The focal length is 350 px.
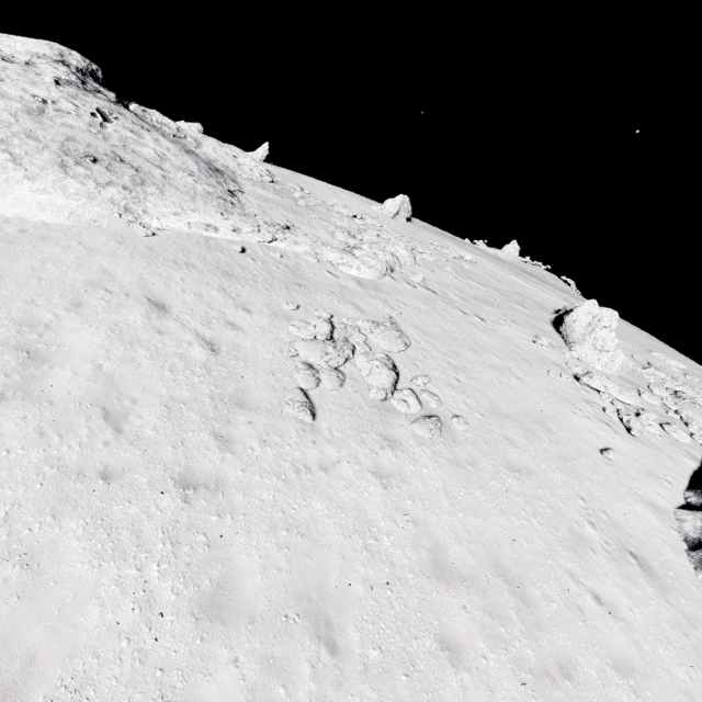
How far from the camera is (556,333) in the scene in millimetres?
19906

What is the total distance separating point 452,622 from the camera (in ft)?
21.3

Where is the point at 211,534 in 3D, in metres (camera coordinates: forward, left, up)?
(6.27, 2.50, -3.28)

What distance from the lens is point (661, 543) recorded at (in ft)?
31.6

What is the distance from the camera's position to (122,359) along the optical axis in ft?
28.0

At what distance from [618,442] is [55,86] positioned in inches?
1123

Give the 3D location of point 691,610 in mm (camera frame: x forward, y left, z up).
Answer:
(8336, -8088, -6161)

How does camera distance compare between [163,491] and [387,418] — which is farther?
[387,418]

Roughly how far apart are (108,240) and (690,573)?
2023 cm

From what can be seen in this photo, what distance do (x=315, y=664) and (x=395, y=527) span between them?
110 inches

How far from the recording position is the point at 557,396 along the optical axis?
14.0 meters

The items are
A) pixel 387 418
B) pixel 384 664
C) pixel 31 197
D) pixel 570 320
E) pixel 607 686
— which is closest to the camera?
pixel 384 664

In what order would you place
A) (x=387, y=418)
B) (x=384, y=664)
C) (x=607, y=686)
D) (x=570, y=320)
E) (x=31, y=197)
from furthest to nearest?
(x=570, y=320)
(x=31, y=197)
(x=387, y=418)
(x=607, y=686)
(x=384, y=664)

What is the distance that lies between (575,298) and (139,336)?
37234 millimetres

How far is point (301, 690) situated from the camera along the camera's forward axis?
16.9ft

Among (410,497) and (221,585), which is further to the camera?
(410,497)

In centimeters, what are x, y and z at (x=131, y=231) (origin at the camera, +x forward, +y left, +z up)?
(1346, 843, 456)

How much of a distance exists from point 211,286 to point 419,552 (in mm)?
10288

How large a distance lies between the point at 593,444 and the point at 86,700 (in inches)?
558

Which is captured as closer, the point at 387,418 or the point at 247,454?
the point at 247,454

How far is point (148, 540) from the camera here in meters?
5.90

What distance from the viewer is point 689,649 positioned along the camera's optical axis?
299 inches

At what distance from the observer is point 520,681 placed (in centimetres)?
615
